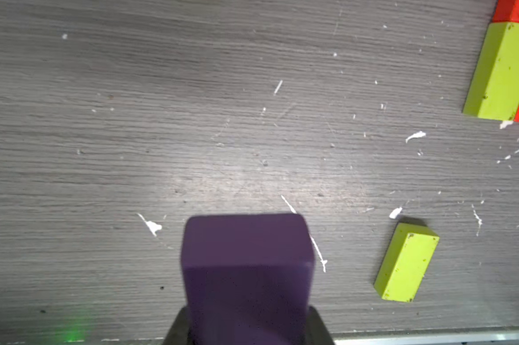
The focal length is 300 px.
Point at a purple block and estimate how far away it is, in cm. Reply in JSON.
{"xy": [248, 258], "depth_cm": 6.6}
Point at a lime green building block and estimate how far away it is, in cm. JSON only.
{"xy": [512, 40], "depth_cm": 19.3}
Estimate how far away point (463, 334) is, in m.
0.290
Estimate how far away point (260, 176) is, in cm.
21.6
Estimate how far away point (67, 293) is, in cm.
22.4
